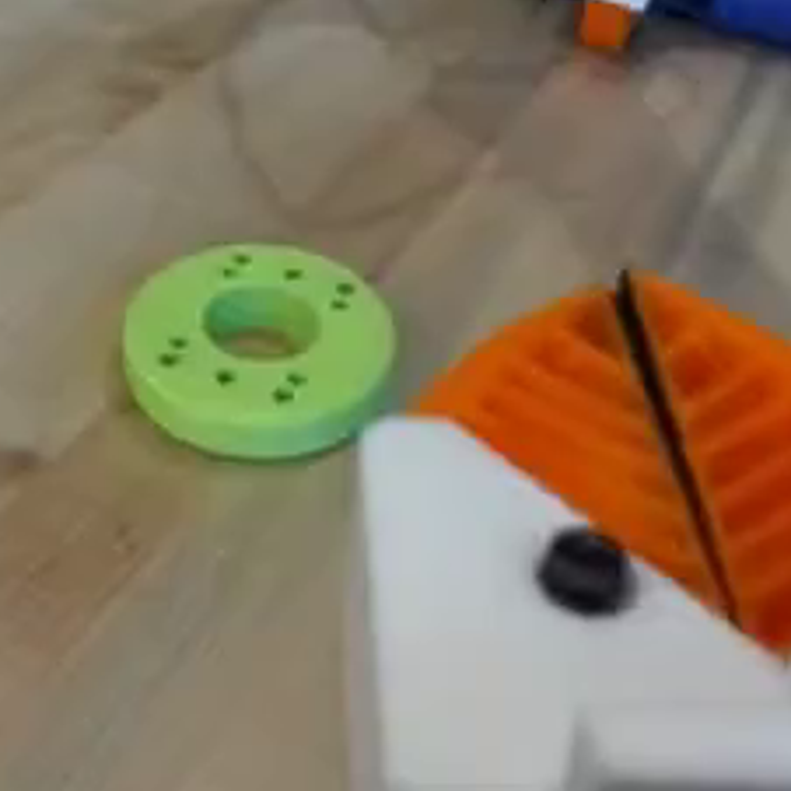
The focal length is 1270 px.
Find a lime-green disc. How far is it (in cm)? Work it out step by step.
Pixel: (257, 327)
Opposite edges: (124, 351), (393, 351)
Size in the image = 393 - 124 = 269 px
Real size ~ 8.5 cm
Distance from the camera = focal length * real size / size in the image = 1270 * 8.5 / 269 = 40.1 cm
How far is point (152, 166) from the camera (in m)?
0.516
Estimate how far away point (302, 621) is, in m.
0.344
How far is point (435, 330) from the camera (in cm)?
44.5
